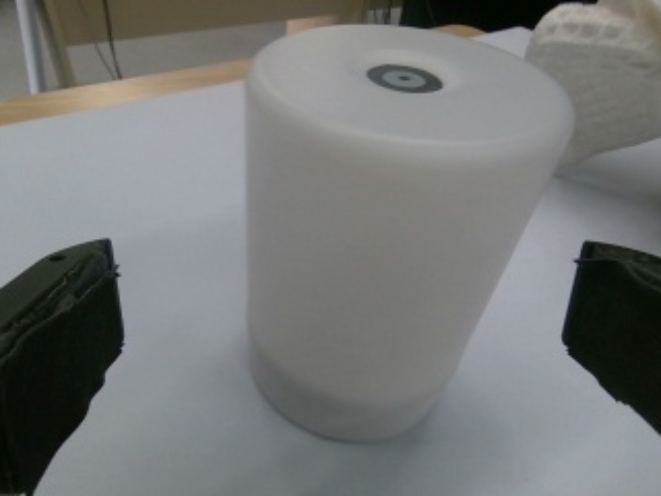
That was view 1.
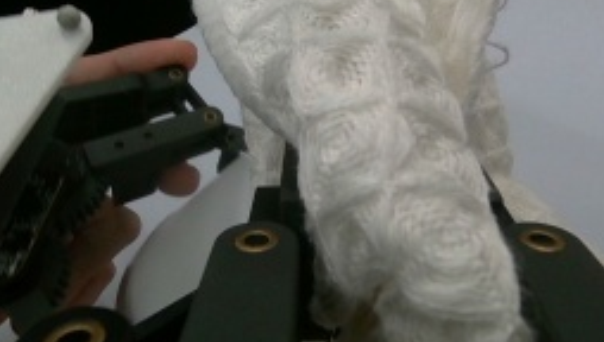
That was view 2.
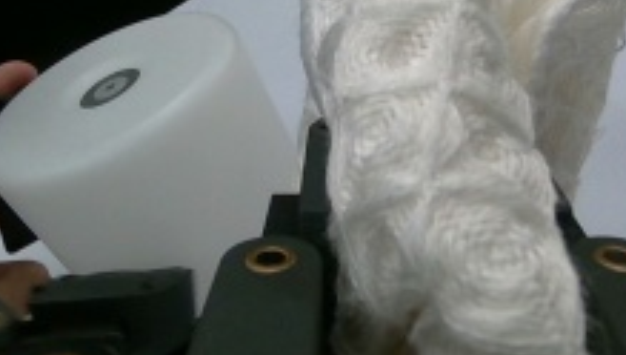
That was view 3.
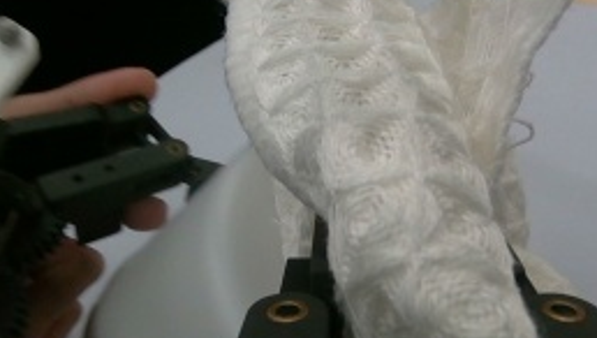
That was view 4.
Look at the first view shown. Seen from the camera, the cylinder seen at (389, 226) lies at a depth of 4.1 inches.
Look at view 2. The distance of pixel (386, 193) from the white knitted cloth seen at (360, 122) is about 0.4 inches.
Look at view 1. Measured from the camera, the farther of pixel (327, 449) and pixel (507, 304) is pixel (507, 304).
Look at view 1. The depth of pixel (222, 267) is 8.8 inches.
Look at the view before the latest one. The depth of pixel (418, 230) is 2.6 inches.
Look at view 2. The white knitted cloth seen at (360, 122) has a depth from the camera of 2.8 inches.
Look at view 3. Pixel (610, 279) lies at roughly 2.8 inches from the camera.
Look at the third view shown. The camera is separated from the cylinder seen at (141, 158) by 6.6 inches.
